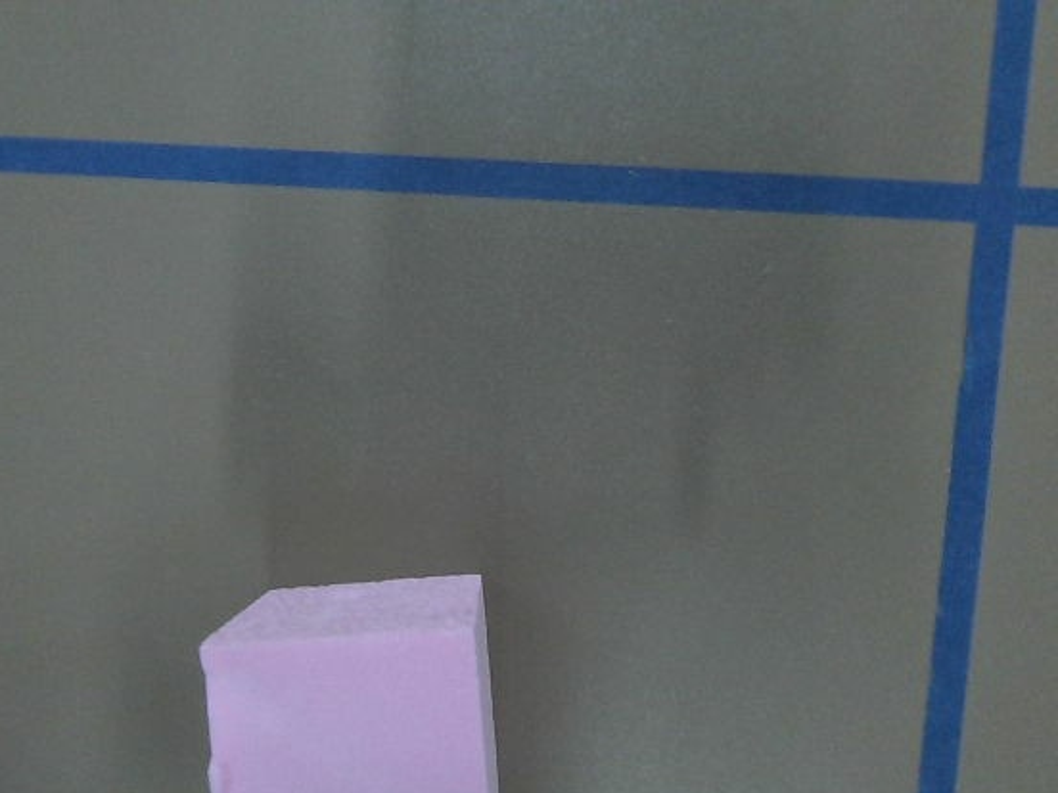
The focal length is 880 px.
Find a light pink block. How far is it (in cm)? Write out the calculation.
Location: (349, 690)
Endpoints: (212, 760), (493, 741)
Apparent size = √((493 − 212)² + (760 − 741)²) = 282 px
Actual size ≈ 6.0 cm
Distance = focal length × actual size / apparent size = 880 × 6.0 / 282 = 18.7 cm
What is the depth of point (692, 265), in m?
0.24
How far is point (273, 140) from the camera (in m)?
0.24
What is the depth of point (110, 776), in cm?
26.0
